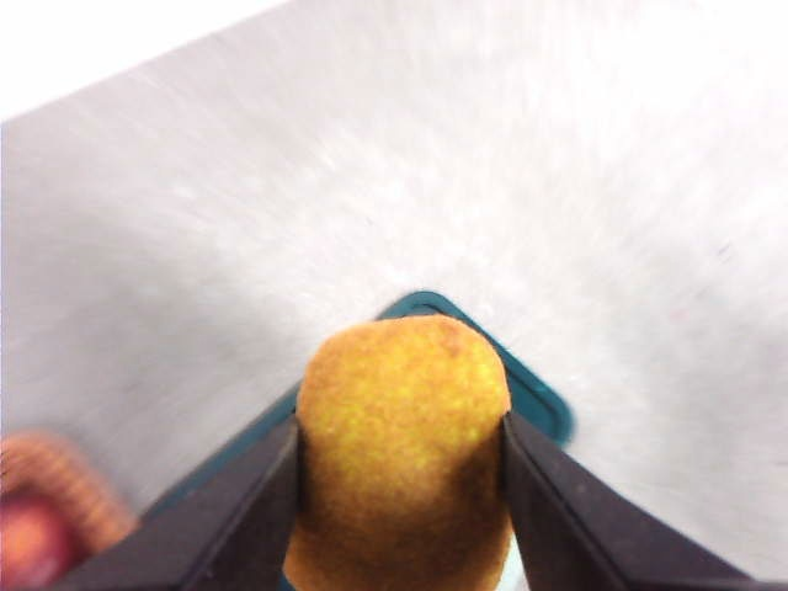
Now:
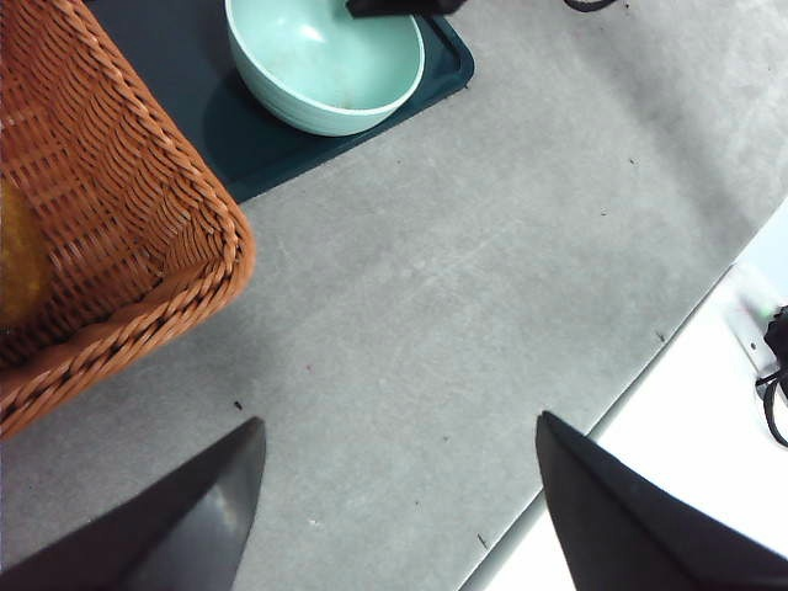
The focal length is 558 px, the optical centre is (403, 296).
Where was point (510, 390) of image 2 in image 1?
out of view
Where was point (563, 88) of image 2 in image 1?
[679, 393]
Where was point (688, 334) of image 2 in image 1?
out of view
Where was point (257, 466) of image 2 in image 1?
on the gripper
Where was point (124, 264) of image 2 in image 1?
out of view
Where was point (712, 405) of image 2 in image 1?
out of view
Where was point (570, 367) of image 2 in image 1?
out of view
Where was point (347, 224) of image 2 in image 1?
out of view
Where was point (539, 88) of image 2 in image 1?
[652, 405]
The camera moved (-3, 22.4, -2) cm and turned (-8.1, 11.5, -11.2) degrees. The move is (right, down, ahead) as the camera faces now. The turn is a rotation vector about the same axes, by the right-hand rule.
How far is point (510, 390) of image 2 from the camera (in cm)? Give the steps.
In image 1: out of view, so can't triangulate
Depth by eye ≈ 36.5 cm
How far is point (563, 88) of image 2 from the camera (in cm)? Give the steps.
In image 1: (679, 393)
Lens distortion: small
With the camera's turn undone = (679, 393) rotated by (8.1, -11.5, 11.2) degrees = (533, 346)
Parallax in y = 346 − 88 = 258 px
Pixels from centre = 346 − 296 = 50 px
Depth = (focal length × move down − pixels from centre × move ahead) / parallax = (558 × 22.4 − 50 × (-2)) / 258 = (12499.2 − (-100)) / 258 = 12599.2 / 258 = 48.8 cm
